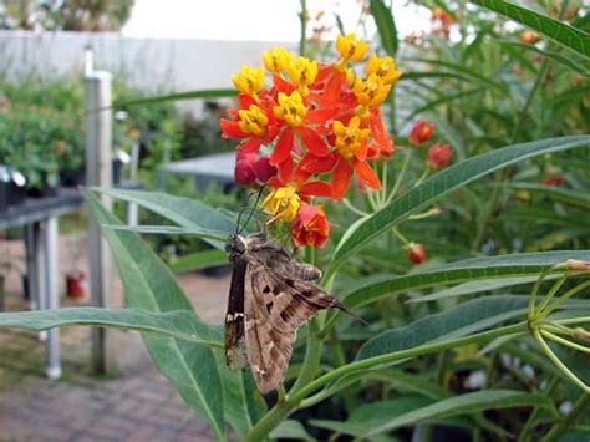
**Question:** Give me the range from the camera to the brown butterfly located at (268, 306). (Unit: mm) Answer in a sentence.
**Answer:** Relative to the camera, the brown butterfly located at (268, 306) sits at a depth of 249 millimeters.

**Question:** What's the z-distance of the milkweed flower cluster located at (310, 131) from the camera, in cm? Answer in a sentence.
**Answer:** The milkweed flower cluster located at (310, 131) is at a depth of 26.2 centimeters.

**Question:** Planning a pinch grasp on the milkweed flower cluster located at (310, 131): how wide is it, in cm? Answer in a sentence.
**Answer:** A grasp on the milkweed flower cluster located at (310, 131) requires a jaw opening of about 4.8 centimeters.

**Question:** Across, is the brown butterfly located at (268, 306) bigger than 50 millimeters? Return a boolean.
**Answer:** False

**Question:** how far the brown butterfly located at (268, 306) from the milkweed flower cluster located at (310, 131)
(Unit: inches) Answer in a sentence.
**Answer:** The vector from the brown butterfly located at (268, 306) to the milkweed flower cluster located at (310, 131) has a length of 1.7 inches.

